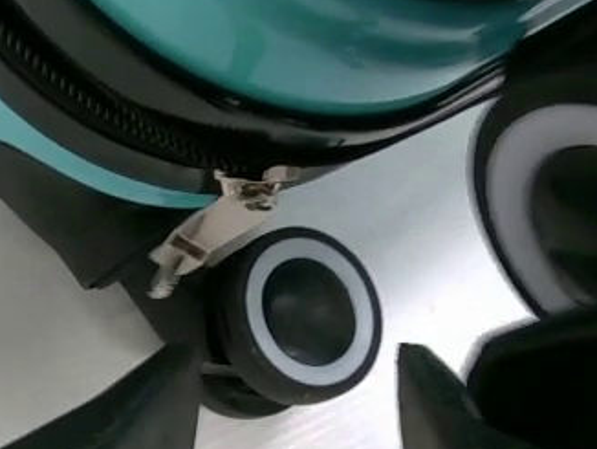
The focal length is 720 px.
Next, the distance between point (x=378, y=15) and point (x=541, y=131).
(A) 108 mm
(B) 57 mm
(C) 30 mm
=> C
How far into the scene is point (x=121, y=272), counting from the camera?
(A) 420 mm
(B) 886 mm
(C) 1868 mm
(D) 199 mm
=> D
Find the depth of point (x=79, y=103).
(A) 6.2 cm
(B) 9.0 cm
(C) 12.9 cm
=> C
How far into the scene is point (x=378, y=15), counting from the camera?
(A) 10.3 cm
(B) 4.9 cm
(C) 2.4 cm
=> A
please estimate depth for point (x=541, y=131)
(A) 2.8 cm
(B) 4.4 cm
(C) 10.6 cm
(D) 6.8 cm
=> C
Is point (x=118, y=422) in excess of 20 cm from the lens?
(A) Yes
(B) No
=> B
